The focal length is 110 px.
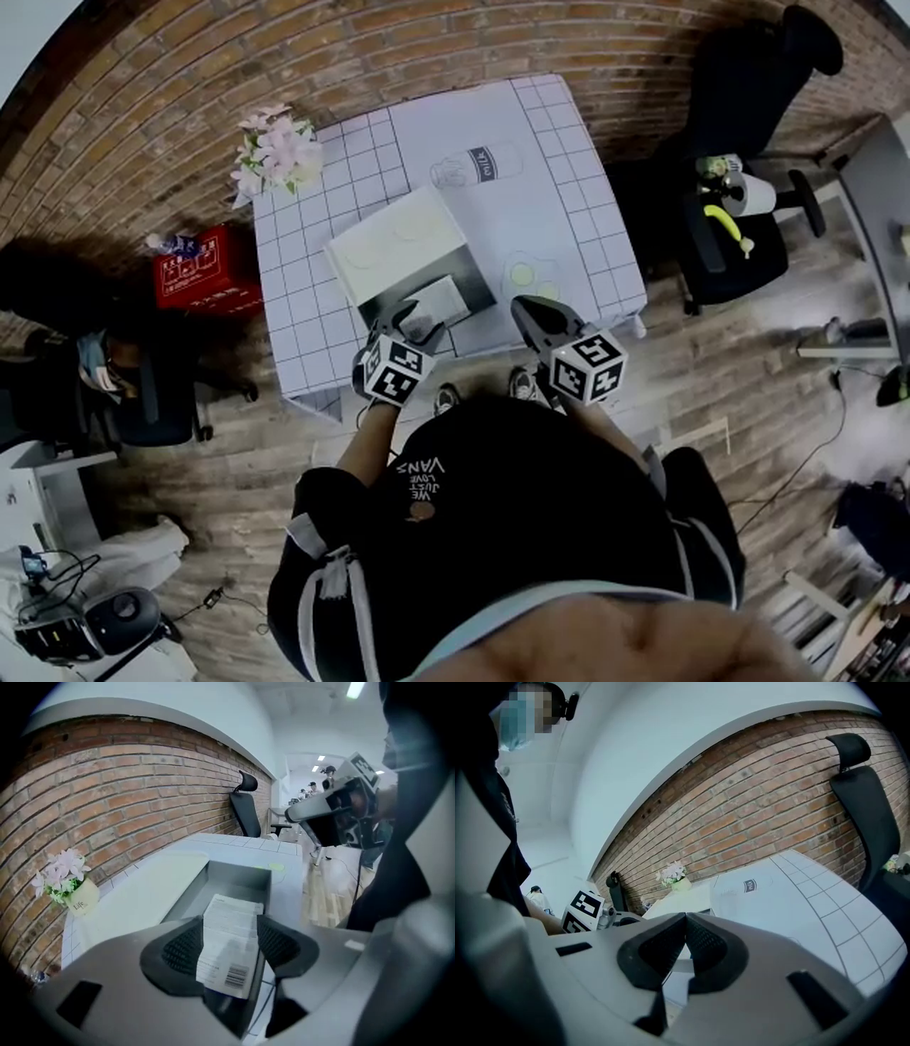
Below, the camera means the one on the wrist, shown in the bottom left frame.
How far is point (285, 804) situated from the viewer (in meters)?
3.67

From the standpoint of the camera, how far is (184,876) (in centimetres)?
17.6

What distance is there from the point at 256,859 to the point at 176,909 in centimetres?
26.4

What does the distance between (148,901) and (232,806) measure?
0.85 metres

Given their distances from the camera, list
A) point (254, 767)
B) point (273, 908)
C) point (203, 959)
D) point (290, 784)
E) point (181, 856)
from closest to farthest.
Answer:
point (203, 959) < point (273, 908) < point (181, 856) < point (254, 767) < point (290, 784)

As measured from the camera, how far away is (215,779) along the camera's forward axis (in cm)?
69.8

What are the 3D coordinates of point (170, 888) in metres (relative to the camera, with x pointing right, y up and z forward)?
(-0.091, -0.038, 0.153)

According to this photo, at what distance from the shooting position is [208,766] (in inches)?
23.82

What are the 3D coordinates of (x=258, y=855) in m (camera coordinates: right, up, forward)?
(0.103, 0.029, 0.361)

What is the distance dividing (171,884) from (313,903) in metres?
1.34

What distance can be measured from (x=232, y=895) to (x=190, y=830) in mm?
561

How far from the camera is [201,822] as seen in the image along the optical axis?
698 millimetres

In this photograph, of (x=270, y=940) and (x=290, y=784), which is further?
(x=290, y=784)

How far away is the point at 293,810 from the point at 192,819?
2.049 ft

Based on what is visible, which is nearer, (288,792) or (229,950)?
(229,950)

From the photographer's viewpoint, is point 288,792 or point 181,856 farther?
point 288,792

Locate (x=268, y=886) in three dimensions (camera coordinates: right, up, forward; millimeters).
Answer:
(72, -42, 187)

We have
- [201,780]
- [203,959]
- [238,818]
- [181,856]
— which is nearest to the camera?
[203,959]

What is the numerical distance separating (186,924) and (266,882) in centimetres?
16.7

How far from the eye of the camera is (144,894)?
141mm

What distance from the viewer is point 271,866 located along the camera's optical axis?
0.978 ft

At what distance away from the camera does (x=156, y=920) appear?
0.11m

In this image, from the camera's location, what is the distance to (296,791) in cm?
363.6
